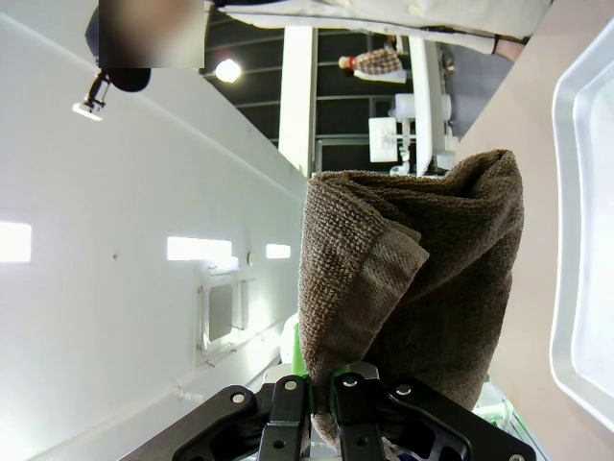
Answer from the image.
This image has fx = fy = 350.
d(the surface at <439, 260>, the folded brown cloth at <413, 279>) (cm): 1.4
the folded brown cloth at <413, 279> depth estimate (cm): 10.1
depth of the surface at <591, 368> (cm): 26.7
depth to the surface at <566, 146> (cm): 32.8
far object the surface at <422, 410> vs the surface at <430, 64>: surface at <430, 64>
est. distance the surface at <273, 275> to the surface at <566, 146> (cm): 427.3
